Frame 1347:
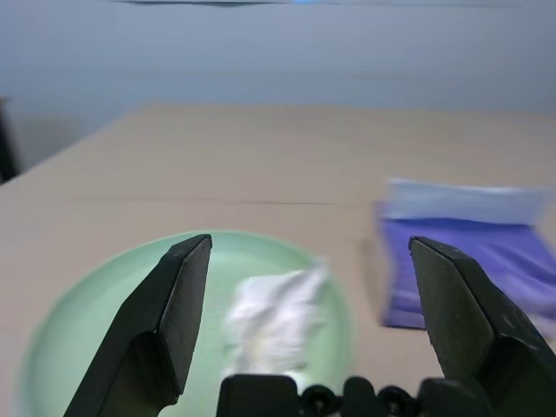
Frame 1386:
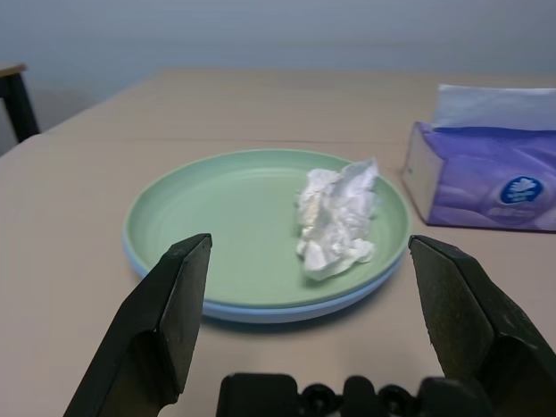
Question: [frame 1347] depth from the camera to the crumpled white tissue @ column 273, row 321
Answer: The camera is 0.183 m from the crumpled white tissue @ column 273, row 321.

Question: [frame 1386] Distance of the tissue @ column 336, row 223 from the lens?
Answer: Its depth is about 0.195 m.

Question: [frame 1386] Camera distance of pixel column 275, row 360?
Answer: About 0.165 m from the camera.

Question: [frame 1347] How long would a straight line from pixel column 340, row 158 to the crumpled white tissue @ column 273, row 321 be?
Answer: Roughly 0.425 m.

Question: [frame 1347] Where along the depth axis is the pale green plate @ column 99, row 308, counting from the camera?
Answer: Looks like 0.234 m.

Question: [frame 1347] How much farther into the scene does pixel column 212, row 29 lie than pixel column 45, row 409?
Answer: Approximately 1.018 m.

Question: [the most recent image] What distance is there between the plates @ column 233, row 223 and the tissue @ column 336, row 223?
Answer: Roughly 0.089 m in a straight line.

